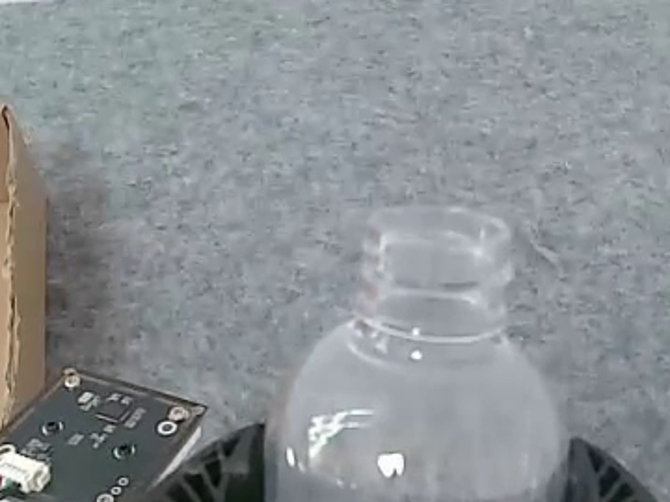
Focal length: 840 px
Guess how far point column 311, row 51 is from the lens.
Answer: approximately 444 mm
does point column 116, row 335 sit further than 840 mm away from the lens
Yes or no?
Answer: no
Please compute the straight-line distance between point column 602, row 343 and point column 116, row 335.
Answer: approximately 196 mm
